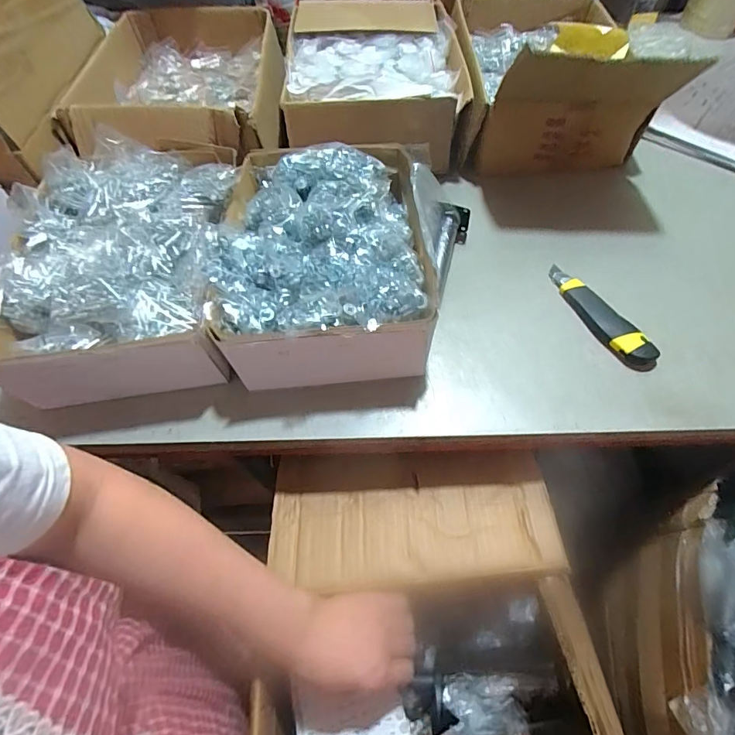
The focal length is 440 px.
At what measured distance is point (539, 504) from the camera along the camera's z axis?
50.8cm

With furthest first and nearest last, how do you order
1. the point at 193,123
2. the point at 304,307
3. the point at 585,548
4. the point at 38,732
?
the point at 585,548, the point at 193,123, the point at 304,307, the point at 38,732

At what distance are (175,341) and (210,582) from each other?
8.43 inches

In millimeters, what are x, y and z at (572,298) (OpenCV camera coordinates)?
(264, -91, 541)

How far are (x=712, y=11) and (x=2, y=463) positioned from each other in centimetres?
128.7

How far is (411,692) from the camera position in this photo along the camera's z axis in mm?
522

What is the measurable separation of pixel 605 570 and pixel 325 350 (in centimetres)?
61.2

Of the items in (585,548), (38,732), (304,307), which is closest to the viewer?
(38,732)

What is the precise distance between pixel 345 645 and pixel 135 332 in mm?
365

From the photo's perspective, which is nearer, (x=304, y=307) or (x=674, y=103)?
(x=304, y=307)

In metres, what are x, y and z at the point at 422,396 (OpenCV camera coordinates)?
(0.065, 0.030, 0.503)

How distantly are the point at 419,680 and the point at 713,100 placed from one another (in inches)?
36.51

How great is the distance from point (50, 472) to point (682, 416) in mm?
573

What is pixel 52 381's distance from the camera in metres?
0.468

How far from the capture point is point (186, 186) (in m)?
0.533

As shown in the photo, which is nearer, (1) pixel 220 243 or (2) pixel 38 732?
(2) pixel 38 732

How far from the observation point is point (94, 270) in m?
0.479

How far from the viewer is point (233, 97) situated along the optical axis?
26.91 inches

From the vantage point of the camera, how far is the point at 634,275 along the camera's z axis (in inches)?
21.74

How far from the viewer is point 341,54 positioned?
62.5cm

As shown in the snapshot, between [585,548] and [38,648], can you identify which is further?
[585,548]

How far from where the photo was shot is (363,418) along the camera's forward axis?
0.494 m

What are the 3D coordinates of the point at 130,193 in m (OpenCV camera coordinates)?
(-0.270, -0.204, 0.518)
